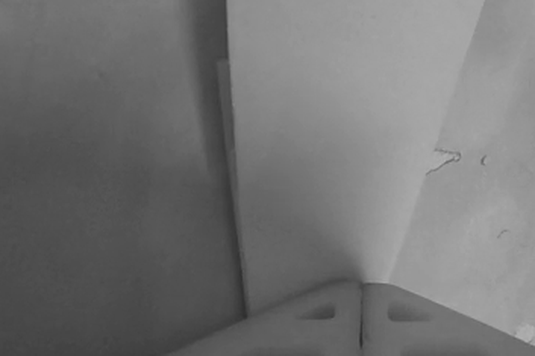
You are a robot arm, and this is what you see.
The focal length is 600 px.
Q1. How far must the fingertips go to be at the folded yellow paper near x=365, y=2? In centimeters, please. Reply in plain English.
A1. 4.9 cm.

